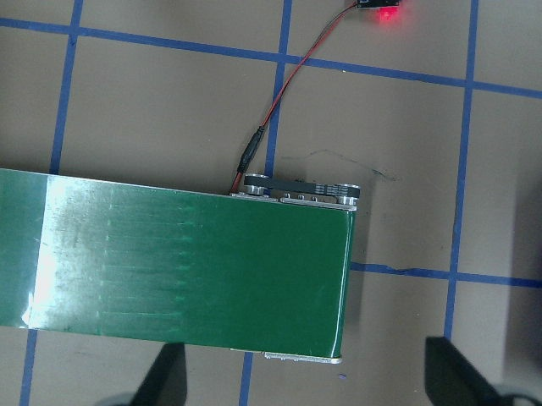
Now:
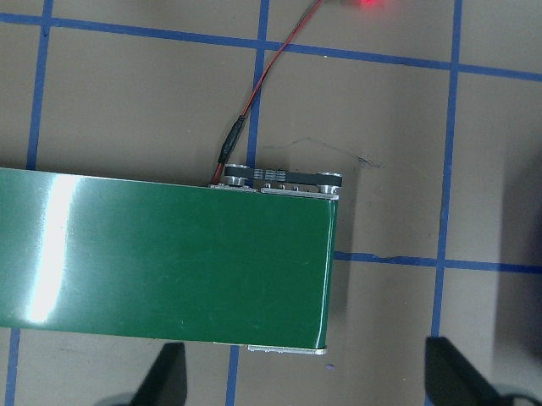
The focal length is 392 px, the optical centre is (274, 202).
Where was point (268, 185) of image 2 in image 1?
[287, 195]
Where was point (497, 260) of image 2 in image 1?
[509, 275]
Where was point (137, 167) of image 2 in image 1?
[158, 174]
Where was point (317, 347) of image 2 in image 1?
[332, 356]
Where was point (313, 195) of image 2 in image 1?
[332, 206]
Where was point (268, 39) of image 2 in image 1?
[288, 53]
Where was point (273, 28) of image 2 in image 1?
[293, 42]
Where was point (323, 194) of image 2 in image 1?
[341, 205]
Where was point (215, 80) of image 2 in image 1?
[236, 92]
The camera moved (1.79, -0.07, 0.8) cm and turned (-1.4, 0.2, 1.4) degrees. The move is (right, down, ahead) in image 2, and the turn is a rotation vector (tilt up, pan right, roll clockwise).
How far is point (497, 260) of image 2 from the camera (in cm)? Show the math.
In image 1: (509, 275)
Lens distortion: small
Without the rotation = (509, 275) rotated by (1.4, -0.2, -1.4) degrees = (508, 259)
Shift in x = 508 - 497 = 11 px
Pixels from centre = 508 - 274 = 234 px
Depth = (focal length · move right - pixels from centre · move ahead) / shift = (392 · 1.79 - 234 · 0.8) / 11 = (701.68 - 187.2) / 11 = 514.48 / 11 = 46.8 cm
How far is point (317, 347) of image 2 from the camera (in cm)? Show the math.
In image 1: (332, 356)
Lens distortion: small
Without the rotation = (332, 356) rotated by (1.4, -0.2, -1.4) degrees = (334, 344)
Shift in x = 334 - 317 = 17 px
Pixels from centre = 334 - 274 = 60 px
Depth = (focal length · move right - pixels from centre · move ahead) / shift = (392 · 1.79 - 60 · 0.8) / 17 = (701.68 - 48) / 17 = 653.68 / 17 = 38.5 cm
